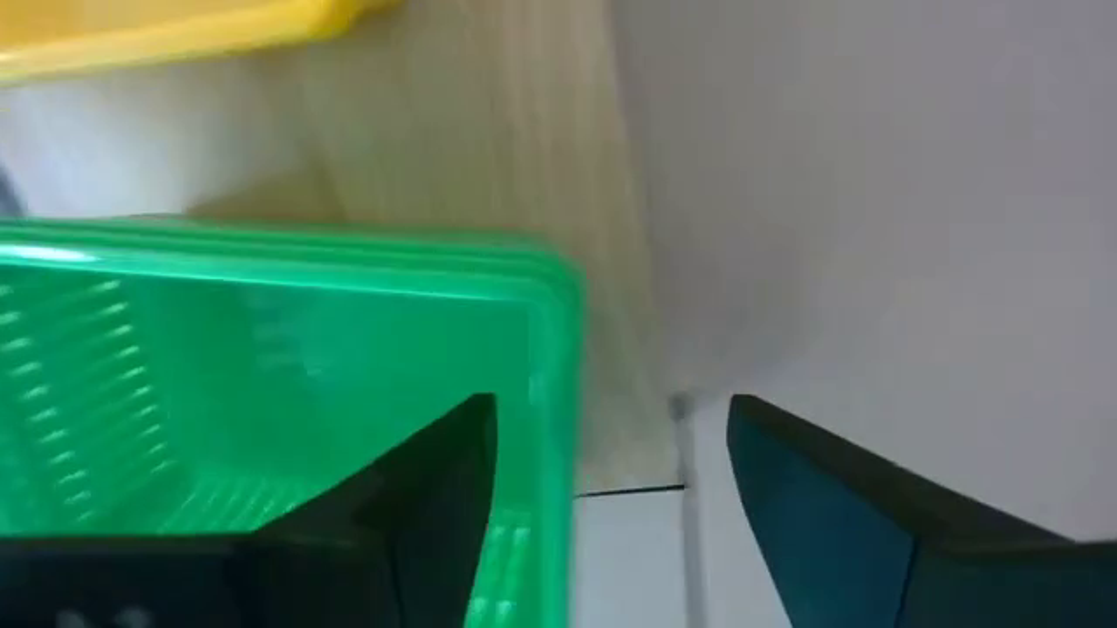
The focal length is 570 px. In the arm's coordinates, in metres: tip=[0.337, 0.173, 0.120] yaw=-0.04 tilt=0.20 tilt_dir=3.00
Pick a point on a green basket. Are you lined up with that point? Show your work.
Green basket: at (231, 358)
Spot straight below the gripper: (647, 293)
Gap right in the image: about -0.169 m
Gap up in the image: about -0.036 m
Image right, in the arm's axes = (cos(yaw), sin(yaw)) = (cos(-0.04), sin(-0.04)) = (0.999, -0.040)
Image up, in the arm's axes = (-sin(yaw), cos(yaw)) = (0.040, 0.999)
Move = gap right * image right + gap up * image up = -0.169 * (0.999, -0.040) + (-0.036) * (0.040, 0.999) = (-0.170, -0.029) m
Goal = tip + move = (0.337, 0.173) + (-0.170, -0.029) = (0.167, 0.144) m
Length of the move = sqrt((-0.170)^2 + (-0.029)^2) = 0.172 m
Lined up (within 0.02 m)? 0.172 >= 0.02, so no
